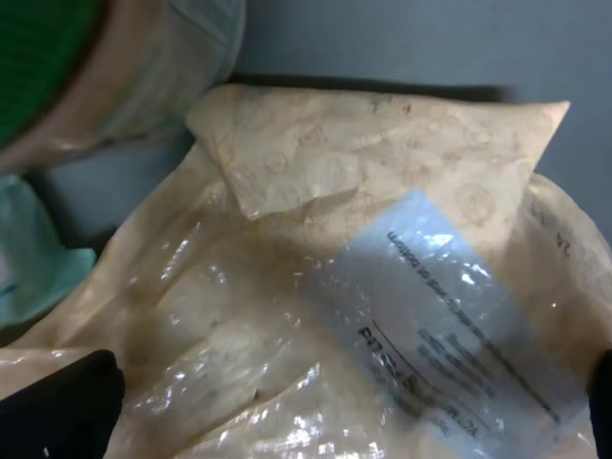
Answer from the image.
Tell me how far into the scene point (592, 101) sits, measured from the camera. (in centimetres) 9.4 cm
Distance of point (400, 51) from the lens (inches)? 3.7 in
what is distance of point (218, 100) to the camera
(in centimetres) 8.3 cm
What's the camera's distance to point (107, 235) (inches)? 4.3 in
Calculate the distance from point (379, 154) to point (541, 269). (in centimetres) 4.0 cm
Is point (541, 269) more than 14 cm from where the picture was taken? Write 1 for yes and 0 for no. 0
